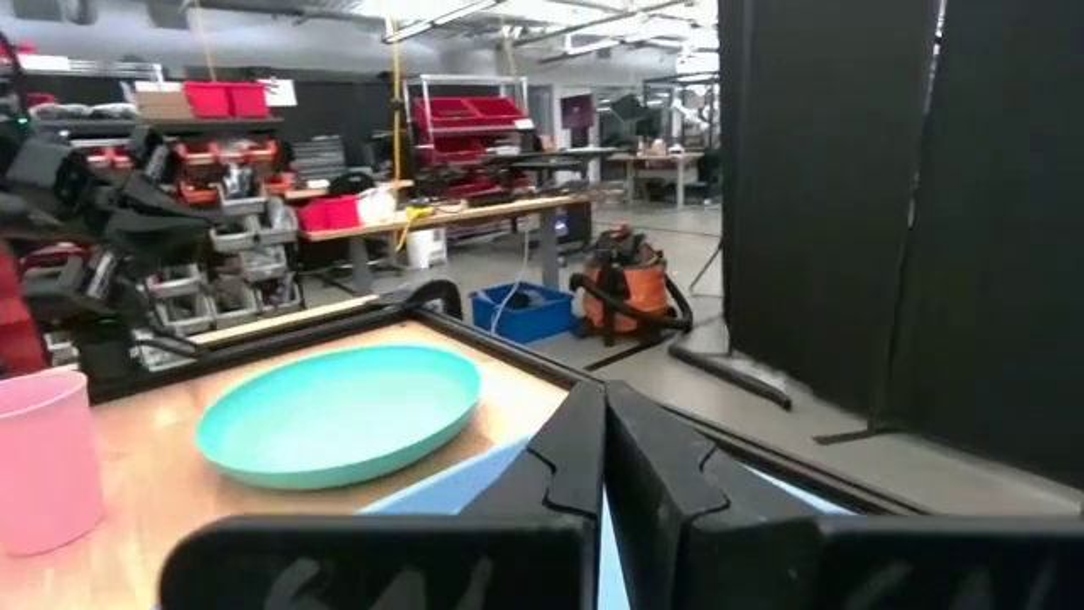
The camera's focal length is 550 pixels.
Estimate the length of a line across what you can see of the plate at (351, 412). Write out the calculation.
Real size ≈ 23.5 cm
Edge pixels: (198, 449), (479, 387)
Apparent size = √((479 - 198)² + (449 - 387)²) = 288 px
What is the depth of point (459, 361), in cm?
56.4
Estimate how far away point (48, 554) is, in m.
0.368
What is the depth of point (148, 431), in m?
0.532
